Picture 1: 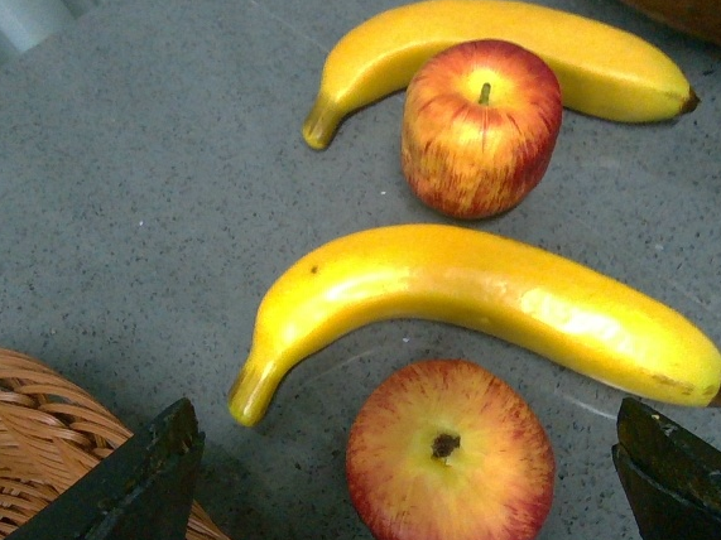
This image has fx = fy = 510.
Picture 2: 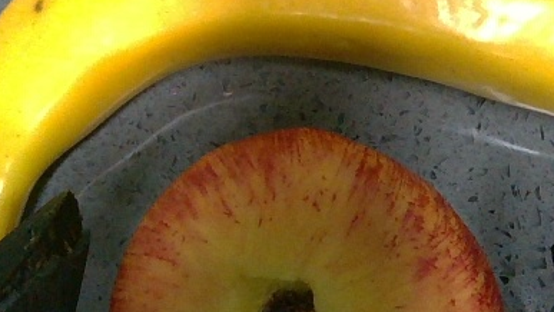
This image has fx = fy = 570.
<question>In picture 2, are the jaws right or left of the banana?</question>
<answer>left</answer>
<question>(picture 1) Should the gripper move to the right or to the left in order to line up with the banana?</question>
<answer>right</answer>
